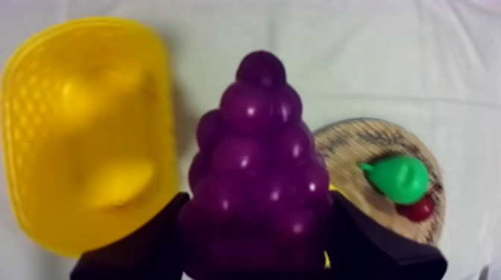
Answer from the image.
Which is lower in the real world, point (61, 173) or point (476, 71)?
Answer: Point (476, 71).
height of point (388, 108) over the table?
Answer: Roughly 0.0 cm.
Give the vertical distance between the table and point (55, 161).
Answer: Roughly 3.1 cm.
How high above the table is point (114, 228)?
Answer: Roughly 4.3 cm.
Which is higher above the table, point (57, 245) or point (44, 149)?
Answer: Point (57, 245).
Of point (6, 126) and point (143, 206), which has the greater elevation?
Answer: Point (6, 126).
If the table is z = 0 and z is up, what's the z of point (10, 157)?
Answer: Roughly 10.7 cm.
